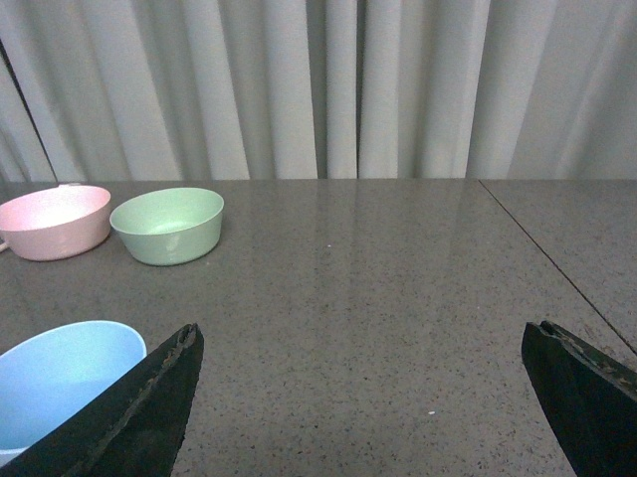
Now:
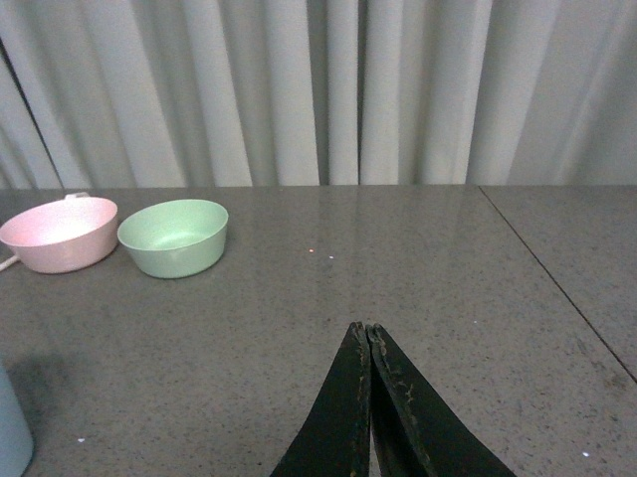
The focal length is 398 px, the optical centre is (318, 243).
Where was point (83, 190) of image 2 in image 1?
[77, 182]
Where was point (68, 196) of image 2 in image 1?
[61, 185]
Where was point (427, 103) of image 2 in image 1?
[426, 97]
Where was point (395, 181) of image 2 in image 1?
[394, 175]
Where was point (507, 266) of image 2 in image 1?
[509, 255]
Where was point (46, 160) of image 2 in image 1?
[40, 153]
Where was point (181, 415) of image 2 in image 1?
hidden
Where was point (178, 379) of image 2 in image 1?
hidden
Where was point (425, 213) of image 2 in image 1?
[425, 205]
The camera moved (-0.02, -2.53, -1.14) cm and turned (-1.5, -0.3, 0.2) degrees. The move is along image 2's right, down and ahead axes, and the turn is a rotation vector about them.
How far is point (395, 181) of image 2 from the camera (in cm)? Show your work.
Match in image 1: (394, 175)
Lens distortion: small
Corrected for the turn = (394, 175) rotated by (1.5, 0.3, -0.2) degrees = (396, 164)
Disparity in y = 164 − 181 = -17 px
Pixels from centre = 164 − 243 = -79 px
Depth = (focal length × move down − pixels from centre × move ahead) ÷ disparity = (398 × (-2.53) − (-79) × (-1.14)) ÷ (-17) = (-1006.94 − 90.06) ÷ (-17) = -1097 ÷ (-17) = 64.5 cm
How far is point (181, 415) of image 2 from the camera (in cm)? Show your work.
Match in image 1: hidden, so can't triangulate
Depth ≈ 28.8 cm
